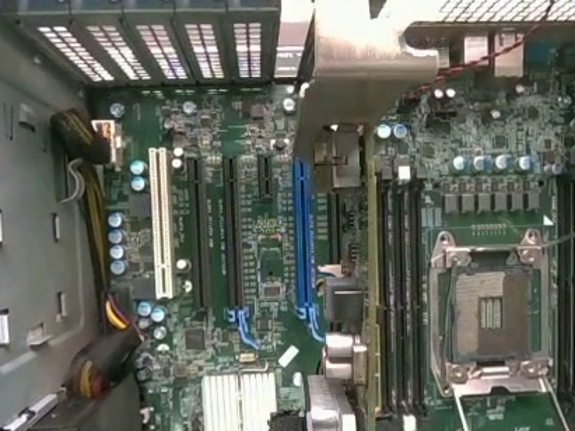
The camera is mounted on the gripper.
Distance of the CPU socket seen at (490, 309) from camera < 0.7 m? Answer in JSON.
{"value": true}
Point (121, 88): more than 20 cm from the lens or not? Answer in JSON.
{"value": true}
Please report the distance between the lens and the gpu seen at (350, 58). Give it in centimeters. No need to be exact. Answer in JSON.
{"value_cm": 10}
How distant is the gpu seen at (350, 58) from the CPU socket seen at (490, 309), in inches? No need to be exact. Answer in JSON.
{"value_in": 11}
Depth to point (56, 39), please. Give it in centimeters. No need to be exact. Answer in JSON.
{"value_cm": 25}
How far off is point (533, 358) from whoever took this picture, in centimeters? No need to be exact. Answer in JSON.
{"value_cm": 33}
